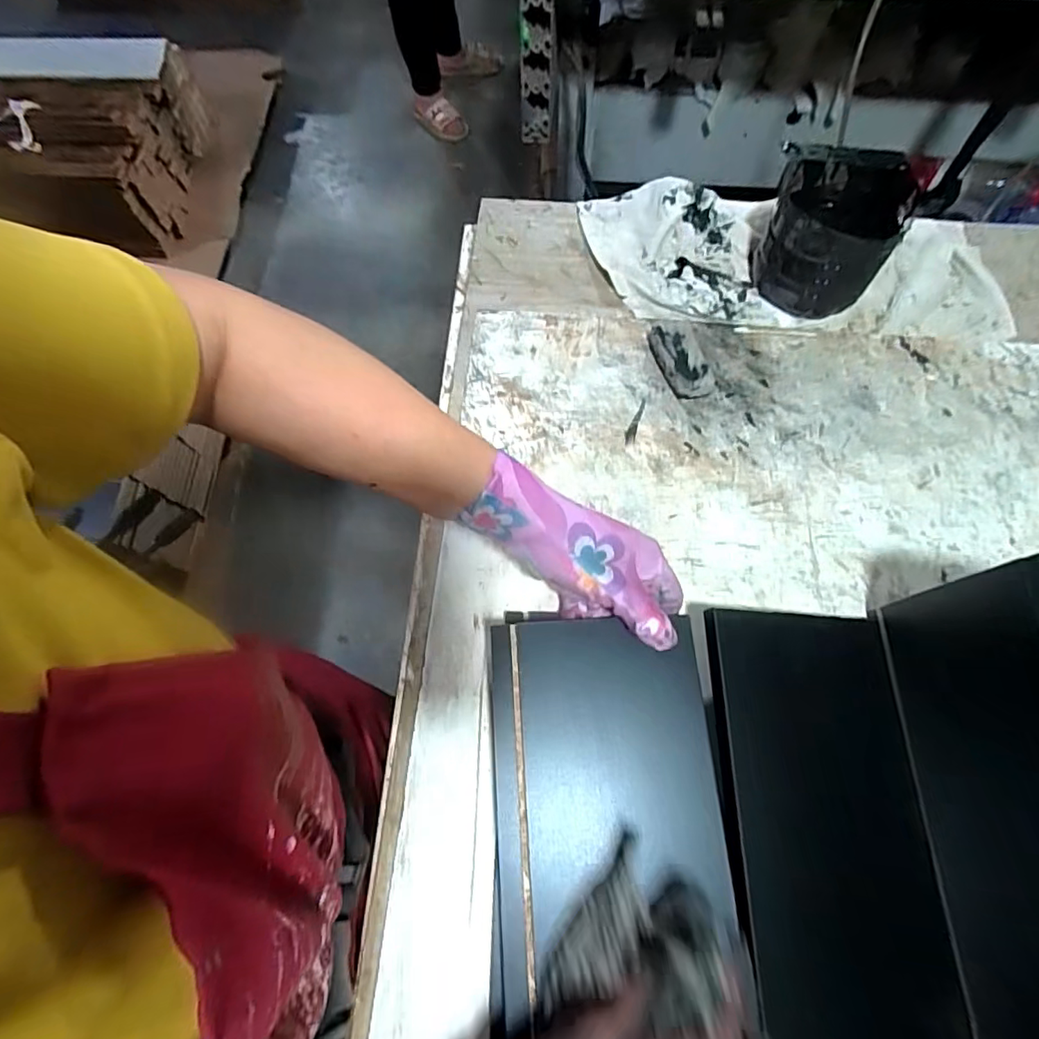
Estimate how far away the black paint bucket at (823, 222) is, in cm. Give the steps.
Endpoints: (864, 149), (798, 318)
True size ≈ 15.6 cm
Size in pixels = √((864 - 798)² + (318 - 149)²) = 181 px
Focal length ≈ 540 px
Depth = focal length × true size / size in pixels = 540 × 15.6 / 181 = 46.5 cm
